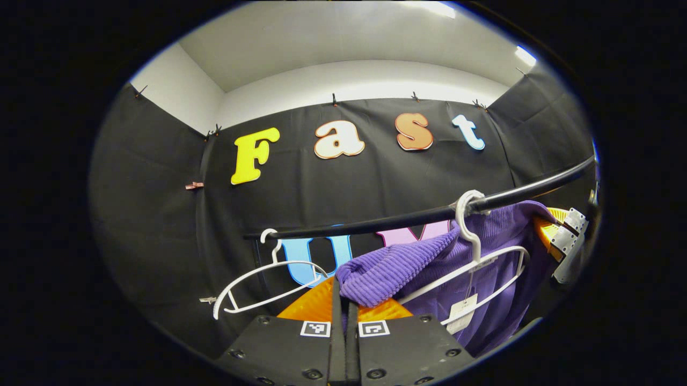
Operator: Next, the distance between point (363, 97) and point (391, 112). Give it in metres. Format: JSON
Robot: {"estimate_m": 0.215}
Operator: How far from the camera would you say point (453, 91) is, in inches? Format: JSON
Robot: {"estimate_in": 42.5}
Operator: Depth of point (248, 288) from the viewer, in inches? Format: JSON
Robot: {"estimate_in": 25.0}
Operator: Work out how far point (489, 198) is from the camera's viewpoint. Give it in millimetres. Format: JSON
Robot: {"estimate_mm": 144}
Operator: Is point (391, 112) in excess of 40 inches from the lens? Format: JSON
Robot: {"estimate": false}
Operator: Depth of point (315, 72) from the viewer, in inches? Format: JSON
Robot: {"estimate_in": 49.0}
